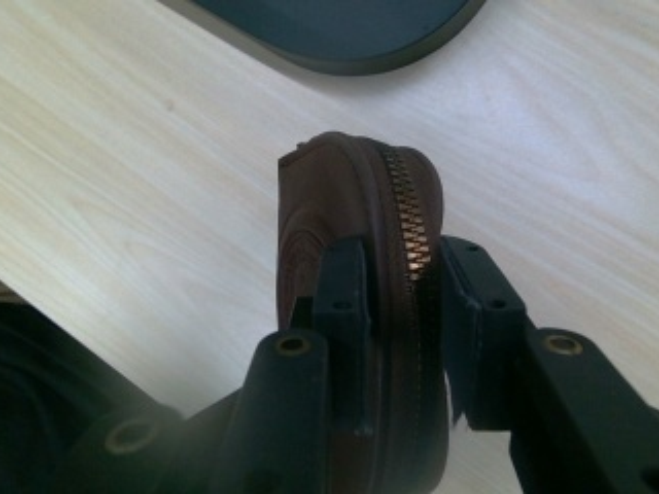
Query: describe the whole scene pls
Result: A brown leather-look pouch with a brass-coloured zipper sits between two dark gripper fingers. Below it is a pale wood-grain surface, with part of a dark, rounded tray-like object at the top edge. The lower left corner is dark.
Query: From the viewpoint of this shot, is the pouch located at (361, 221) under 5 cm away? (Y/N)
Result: N.
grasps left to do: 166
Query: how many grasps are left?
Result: 166 grasps
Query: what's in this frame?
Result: A dark gripper has its two fingers on either side of a brown zippered pouch, above a light wood-grain surface.
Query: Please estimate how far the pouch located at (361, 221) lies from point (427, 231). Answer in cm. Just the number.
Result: 1.5
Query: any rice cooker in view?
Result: No, none in view.
